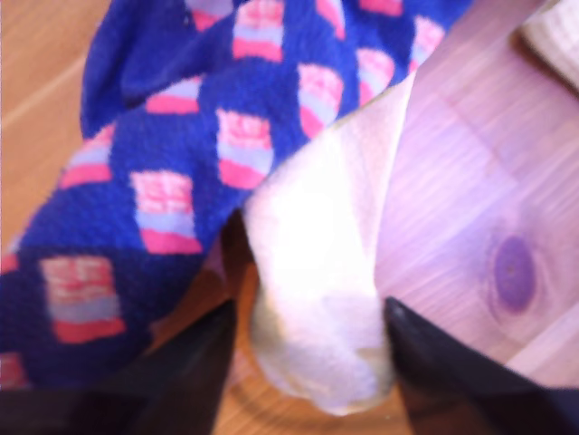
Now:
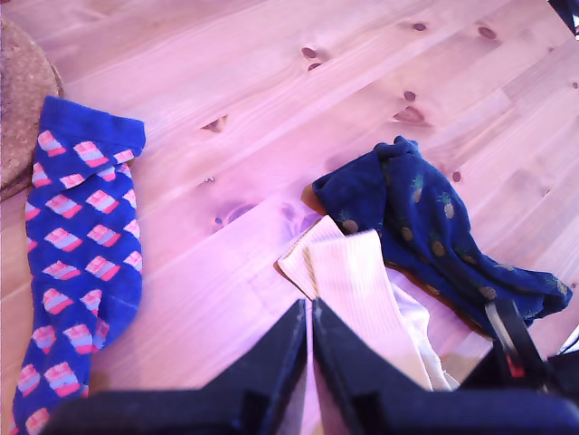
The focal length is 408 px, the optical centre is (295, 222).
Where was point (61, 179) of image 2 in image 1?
out of view
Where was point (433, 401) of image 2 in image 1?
on the gripper
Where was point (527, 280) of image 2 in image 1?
out of view
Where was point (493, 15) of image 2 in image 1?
out of view
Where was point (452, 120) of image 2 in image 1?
out of view
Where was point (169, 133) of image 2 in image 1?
out of view
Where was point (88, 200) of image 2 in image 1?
out of view
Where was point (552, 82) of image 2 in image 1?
out of view
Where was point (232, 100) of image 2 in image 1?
out of view
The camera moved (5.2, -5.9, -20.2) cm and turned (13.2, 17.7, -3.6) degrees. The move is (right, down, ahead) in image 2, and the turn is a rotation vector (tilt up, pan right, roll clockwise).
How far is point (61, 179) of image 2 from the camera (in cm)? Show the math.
Match in image 1: out of view, so can't triangulate
Depth by eye ~ 31.6 cm
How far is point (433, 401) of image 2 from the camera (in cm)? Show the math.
Match in image 1: it moves with the camera, so can't triangulate
Depth by eye ~ 5.5 cm
